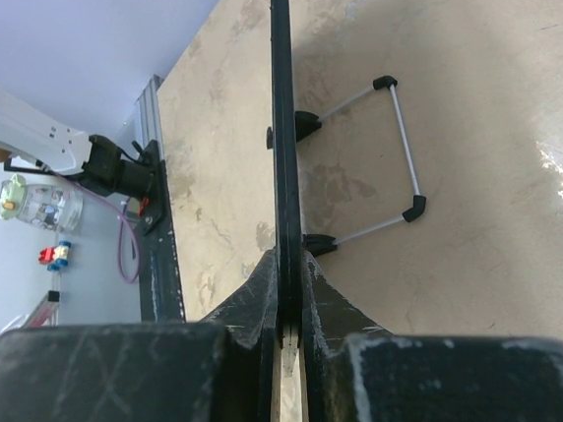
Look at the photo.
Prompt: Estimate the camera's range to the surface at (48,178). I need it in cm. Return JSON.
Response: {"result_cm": 98.9}

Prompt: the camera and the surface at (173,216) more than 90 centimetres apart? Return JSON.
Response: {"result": false}

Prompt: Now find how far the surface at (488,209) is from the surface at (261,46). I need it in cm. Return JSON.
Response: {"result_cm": 43.4}

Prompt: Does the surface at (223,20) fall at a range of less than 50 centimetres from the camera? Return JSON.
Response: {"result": false}

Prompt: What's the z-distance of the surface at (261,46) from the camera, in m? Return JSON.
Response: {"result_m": 0.589}

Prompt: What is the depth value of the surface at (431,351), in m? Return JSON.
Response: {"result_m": 0.032}

